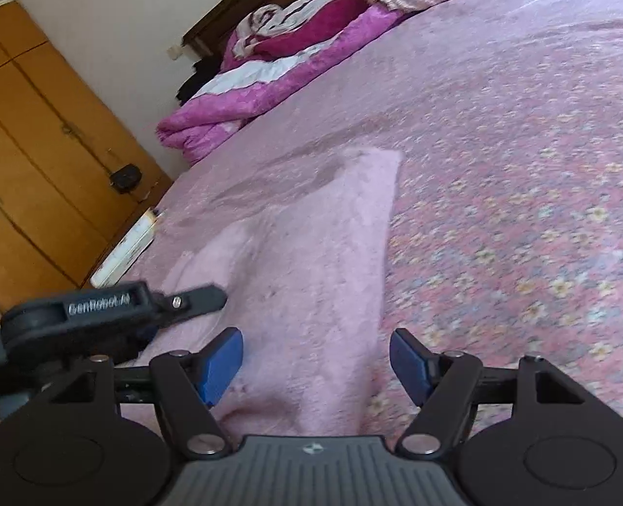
Give me the range from the camera to point column 54, row 195.
=> Approx. 186.7 cm.
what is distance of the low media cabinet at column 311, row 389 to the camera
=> Not in frame.
Say the depth of the bedspread at column 535, row 189.
=> Approx. 18.7 cm.
